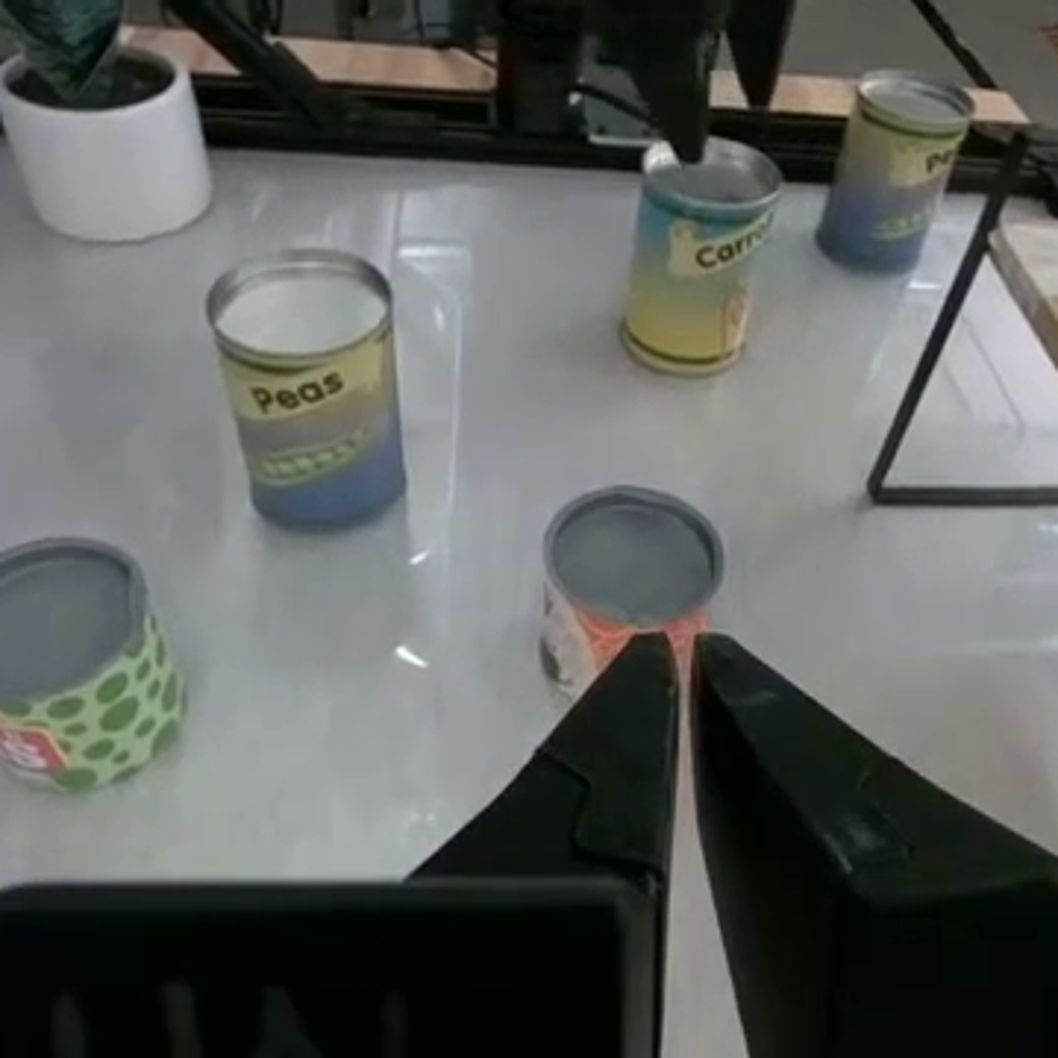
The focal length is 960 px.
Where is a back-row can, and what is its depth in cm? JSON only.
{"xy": [912, 119], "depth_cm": 52.2}
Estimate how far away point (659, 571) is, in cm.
33.7
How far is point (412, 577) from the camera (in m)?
0.394
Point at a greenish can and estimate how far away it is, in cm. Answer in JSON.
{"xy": [42, 636], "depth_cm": 29.8}
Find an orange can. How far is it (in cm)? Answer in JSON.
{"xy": [630, 545], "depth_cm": 34.5}
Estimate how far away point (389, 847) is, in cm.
31.9
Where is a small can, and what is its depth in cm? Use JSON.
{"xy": [298, 304], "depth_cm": 35.3}
